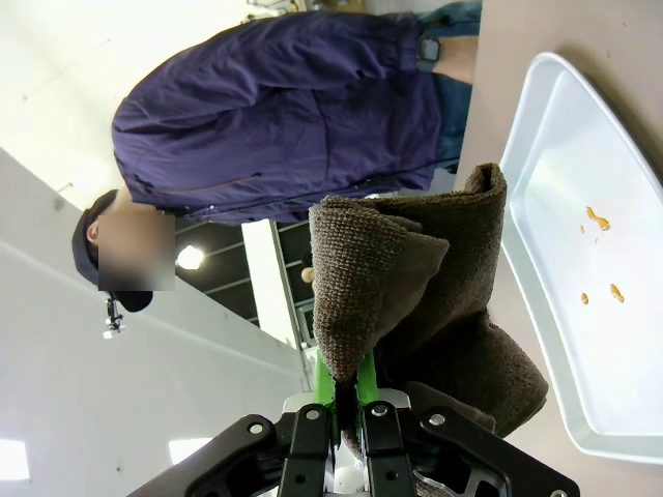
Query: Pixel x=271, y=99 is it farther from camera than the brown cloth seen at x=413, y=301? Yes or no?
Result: yes
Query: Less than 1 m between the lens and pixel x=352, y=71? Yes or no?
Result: yes
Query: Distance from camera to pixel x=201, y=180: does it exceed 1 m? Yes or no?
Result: no
